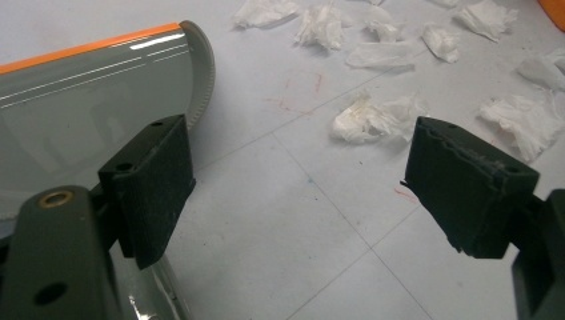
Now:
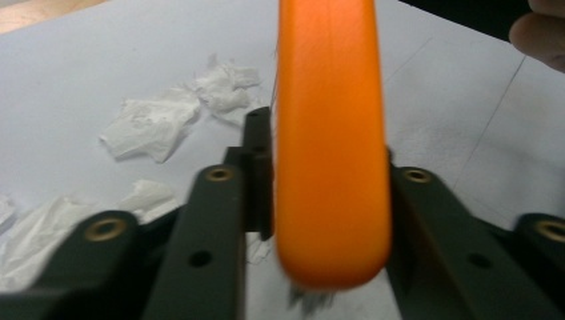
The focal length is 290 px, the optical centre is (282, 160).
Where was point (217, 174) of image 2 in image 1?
on the gripper
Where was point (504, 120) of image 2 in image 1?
out of view
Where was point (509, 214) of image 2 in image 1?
out of view
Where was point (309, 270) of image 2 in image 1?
out of view
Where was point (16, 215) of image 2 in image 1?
[297, 12]
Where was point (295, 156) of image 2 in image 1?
out of view
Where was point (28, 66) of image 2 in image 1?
out of view
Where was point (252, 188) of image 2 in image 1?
on the gripper
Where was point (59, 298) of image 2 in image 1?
on the gripper
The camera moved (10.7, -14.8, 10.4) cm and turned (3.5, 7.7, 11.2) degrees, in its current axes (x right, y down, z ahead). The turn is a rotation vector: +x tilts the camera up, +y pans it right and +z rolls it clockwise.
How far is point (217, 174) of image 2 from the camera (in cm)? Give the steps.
Same point in image 1: it moves with the camera, so can't triangulate
Depth ≈ 8.3 cm
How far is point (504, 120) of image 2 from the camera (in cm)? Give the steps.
Same point in image 1: out of view, so can't triangulate
Depth ≈ 25.0 cm
